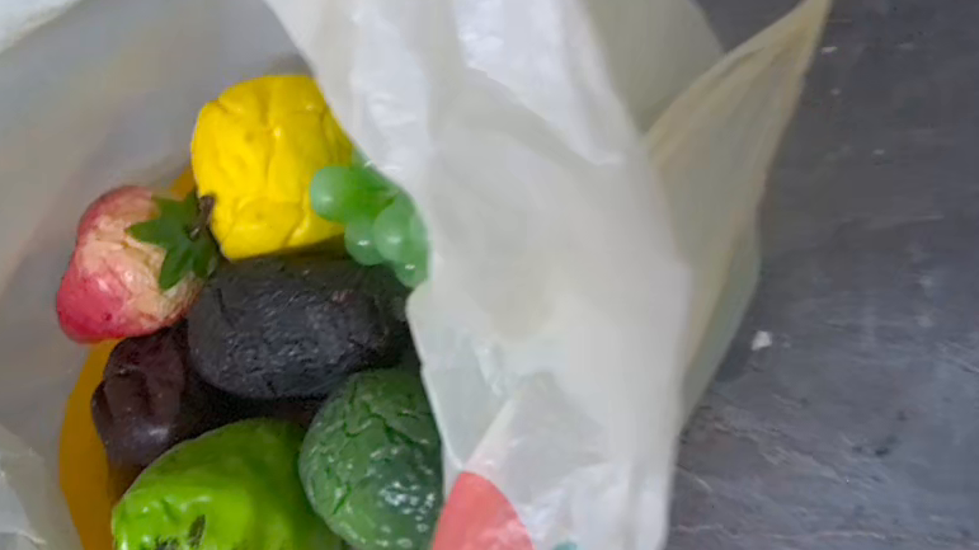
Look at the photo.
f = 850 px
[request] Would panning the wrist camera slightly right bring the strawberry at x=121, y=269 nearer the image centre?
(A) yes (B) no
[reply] B
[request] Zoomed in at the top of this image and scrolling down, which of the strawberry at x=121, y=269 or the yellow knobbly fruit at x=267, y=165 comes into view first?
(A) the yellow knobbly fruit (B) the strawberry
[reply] A
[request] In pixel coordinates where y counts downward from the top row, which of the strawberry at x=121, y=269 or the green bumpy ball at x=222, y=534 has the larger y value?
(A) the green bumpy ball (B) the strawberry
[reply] A
